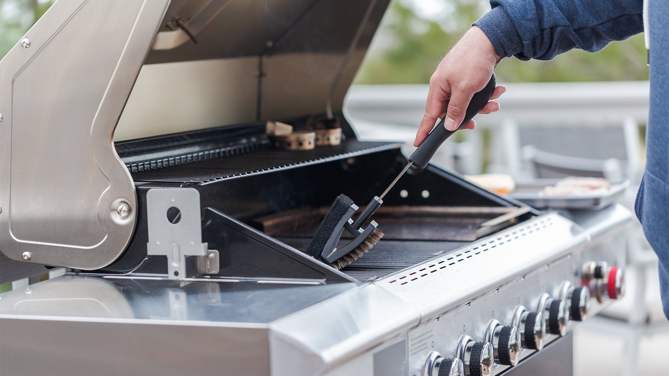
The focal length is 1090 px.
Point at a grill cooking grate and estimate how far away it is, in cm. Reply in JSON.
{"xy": [258, 162], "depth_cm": 180.0}
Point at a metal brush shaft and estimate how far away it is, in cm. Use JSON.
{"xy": [377, 202], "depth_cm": 164.6}
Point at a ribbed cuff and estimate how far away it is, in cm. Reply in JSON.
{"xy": [500, 32], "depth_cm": 172.3}
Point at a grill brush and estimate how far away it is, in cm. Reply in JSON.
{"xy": [349, 208], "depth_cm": 162.2}
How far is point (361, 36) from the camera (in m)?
2.130
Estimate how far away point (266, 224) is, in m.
1.864
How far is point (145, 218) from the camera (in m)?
1.599
